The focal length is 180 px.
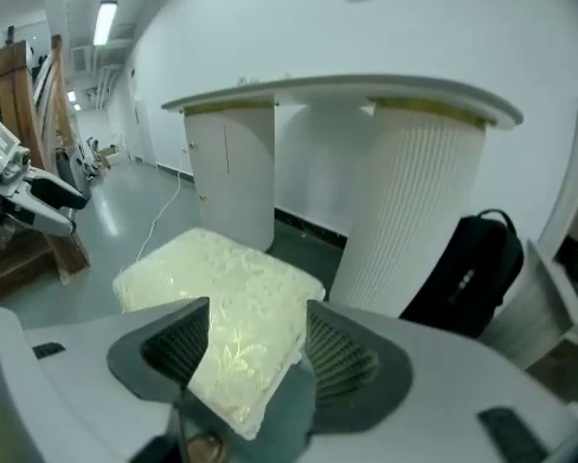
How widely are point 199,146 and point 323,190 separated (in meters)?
0.654

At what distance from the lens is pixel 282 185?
109.9 cm

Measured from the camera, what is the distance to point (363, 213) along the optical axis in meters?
0.458

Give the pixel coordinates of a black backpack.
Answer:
[467,265]

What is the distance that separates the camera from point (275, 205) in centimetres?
121.0

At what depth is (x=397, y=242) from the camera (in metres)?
0.394

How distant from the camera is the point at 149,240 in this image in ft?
3.262

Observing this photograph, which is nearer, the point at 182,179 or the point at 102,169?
the point at 182,179

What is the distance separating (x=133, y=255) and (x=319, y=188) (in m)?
1.207

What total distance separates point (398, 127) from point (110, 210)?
2240 millimetres

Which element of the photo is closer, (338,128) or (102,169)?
(338,128)

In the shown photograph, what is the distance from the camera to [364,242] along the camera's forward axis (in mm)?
471

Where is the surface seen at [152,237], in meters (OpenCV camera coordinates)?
(-0.943, 0.059, 1.024)

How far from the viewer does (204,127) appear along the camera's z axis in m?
0.506

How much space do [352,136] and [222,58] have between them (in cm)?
104.7

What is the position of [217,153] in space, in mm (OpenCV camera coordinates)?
(-248, -277, 560)

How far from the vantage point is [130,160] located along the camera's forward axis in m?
3.167

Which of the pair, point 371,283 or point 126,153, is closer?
point 371,283

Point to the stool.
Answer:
(218, 296)
